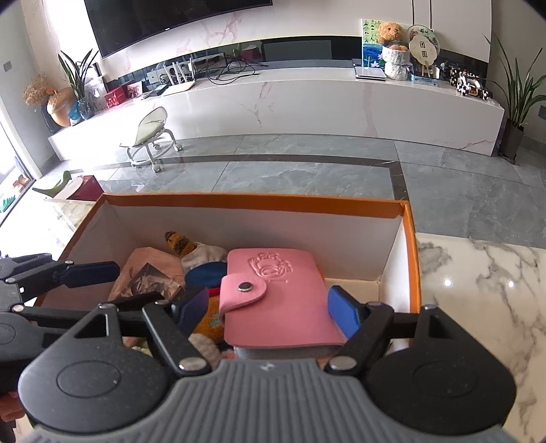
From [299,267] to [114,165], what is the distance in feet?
5.559

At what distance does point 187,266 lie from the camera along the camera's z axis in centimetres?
22.5

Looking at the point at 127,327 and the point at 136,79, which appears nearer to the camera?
the point at 127,327

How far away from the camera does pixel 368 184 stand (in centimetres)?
94.2

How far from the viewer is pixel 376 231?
0.618ft

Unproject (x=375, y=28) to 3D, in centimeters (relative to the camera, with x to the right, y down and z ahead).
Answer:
(52.5, -99.1, 88.5)

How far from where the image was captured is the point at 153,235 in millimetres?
259

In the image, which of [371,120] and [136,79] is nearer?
[371,120]

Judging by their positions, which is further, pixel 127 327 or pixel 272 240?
pixel 272 240

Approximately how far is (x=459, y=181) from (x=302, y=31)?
41.74 inches

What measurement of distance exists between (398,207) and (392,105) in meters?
1.115

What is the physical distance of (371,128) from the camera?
1125mm

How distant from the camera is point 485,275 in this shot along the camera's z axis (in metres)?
0.220

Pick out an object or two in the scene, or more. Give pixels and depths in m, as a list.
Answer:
- pink snap-buttoned card holder (273, 293): 0.152 m
- orange-rimmed box (406, 239): 0.154 m

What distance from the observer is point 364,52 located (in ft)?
3.345

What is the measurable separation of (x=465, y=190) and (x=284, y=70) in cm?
107.6

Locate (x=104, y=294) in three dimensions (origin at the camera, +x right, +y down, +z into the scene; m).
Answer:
(-0.185, 0.073, 0.238)

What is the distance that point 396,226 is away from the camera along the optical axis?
7.03 inches
